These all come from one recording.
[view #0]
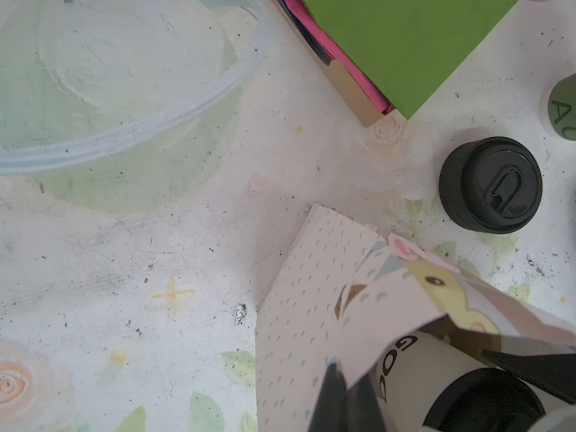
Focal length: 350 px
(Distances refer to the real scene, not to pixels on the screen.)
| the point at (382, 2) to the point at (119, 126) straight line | 24.8cm |
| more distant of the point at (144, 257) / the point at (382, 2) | the point at (144, 257) |
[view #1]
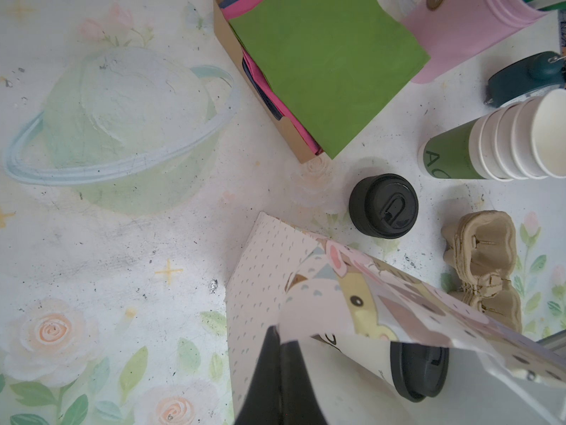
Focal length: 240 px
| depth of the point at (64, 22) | 27.0cm |
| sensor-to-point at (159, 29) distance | 29.6cm |
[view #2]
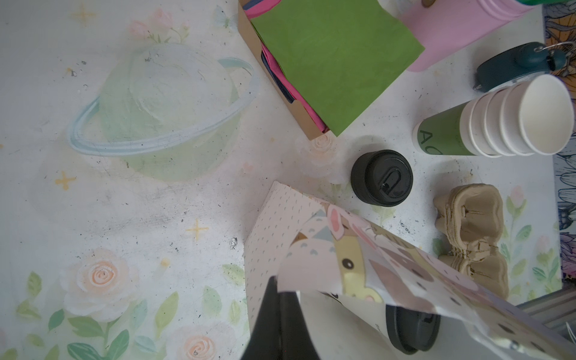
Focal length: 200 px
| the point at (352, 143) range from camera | 36.5cm |
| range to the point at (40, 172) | 27.4cm |
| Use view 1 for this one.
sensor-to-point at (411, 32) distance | 34.2cm |
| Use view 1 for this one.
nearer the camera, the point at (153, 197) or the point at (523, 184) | the point at (153, 197) |
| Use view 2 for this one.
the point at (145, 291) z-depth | 30.0cm |
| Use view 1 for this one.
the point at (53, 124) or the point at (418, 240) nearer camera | the point at (53, 124) |
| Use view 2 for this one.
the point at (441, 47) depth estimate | 32.3cm |
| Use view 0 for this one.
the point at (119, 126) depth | 32.8cm |
